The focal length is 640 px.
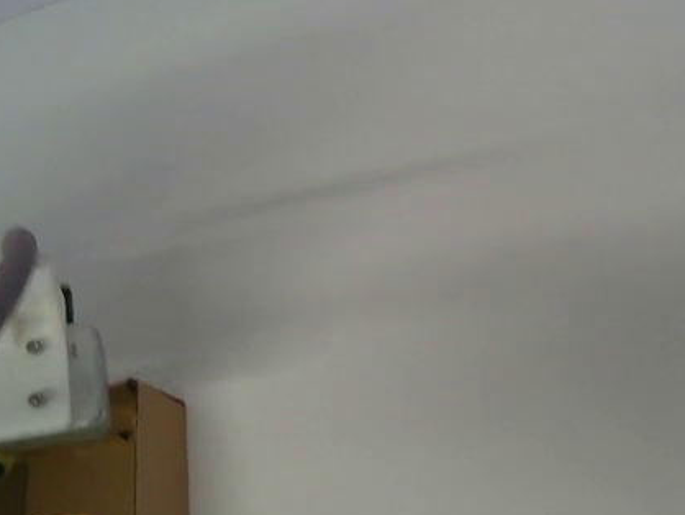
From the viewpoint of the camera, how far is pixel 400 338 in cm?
30.0

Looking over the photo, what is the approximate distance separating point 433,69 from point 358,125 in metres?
0.055

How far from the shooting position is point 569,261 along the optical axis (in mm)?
283

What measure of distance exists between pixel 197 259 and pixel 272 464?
0.454 ft

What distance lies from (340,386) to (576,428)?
0.110 meters

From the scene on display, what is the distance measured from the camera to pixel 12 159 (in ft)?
1.701

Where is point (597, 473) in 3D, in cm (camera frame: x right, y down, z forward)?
(9.8, 8.3, 23.3)

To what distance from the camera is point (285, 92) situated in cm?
42.6

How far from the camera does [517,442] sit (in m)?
0.252

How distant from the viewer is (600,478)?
231 mm

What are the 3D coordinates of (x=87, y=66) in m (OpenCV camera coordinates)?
(-0.201, -0.151, 0.544)

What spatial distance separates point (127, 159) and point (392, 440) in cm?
28.8

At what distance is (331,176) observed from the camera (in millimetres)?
371

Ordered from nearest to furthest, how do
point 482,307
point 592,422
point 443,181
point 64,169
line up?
point 592,422, point 482,307, point 443,181, point 64,169

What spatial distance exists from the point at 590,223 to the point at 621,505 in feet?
0.415

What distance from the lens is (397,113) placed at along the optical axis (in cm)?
37.5

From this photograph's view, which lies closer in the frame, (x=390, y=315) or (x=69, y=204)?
(x=390, y=315)

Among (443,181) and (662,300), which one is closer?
(662,300)

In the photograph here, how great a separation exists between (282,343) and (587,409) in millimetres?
153

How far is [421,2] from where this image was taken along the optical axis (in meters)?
0.415

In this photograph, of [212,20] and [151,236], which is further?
[212,20]

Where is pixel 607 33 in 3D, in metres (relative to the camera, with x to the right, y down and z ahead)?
(0.143, -0.121, 0.340)

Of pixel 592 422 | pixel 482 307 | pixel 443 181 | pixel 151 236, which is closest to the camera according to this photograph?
pixel 592 422
